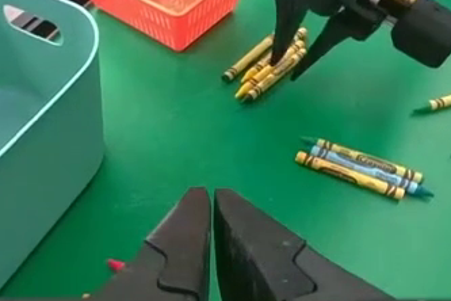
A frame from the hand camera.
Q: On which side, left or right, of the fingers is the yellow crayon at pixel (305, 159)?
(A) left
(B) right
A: B
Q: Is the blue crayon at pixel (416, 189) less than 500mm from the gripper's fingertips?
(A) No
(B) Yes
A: B
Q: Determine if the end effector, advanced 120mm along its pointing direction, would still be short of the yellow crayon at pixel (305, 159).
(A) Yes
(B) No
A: A
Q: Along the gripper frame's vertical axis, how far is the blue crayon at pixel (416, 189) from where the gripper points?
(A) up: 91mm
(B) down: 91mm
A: B
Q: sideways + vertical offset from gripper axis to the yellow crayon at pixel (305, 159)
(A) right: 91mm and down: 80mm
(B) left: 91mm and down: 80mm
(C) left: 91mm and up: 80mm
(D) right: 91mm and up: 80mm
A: A
